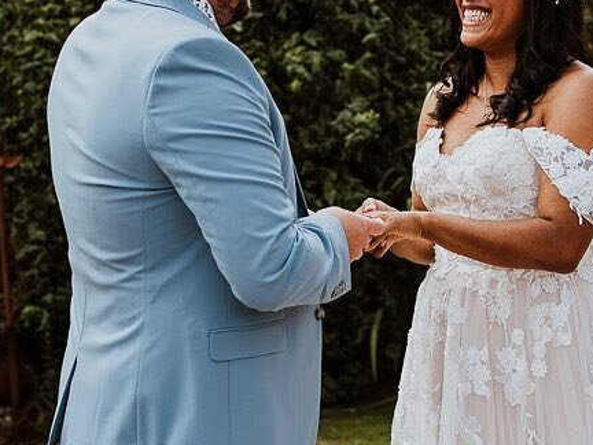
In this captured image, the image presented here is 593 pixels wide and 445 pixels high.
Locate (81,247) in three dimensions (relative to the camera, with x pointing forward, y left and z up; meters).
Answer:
(2.14, 0.34, -0.04)

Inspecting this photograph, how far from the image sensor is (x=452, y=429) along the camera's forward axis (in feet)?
8.76

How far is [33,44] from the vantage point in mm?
6503

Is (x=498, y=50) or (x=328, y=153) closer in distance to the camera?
(x=498, y=50)

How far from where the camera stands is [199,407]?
2.04 metres

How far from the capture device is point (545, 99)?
2624 millimetres

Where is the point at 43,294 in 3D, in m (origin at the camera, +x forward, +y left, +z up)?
(6.60, 1.24, -0.36)

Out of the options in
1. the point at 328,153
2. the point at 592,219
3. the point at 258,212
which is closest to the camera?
the point at 258,212

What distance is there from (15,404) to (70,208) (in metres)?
4.45

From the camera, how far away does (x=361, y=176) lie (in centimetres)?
687

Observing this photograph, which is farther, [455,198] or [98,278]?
[455,198]

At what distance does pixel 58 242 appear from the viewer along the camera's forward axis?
6.51m

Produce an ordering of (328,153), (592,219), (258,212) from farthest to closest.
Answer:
(328,153), (592,219), (258,212)

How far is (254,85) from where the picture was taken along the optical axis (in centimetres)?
203

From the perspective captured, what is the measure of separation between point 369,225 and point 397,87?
15.1 ft

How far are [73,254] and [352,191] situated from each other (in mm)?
4372

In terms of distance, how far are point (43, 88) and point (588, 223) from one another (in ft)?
14.3

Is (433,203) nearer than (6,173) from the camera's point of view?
Yes

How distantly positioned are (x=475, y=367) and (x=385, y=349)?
4.34m

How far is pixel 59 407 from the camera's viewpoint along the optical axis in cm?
230

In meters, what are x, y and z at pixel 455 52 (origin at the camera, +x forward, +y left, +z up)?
(2.90, -0.35, 0.38)

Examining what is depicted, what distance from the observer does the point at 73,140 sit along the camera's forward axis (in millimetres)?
2089

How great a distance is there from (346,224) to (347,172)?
4406mm
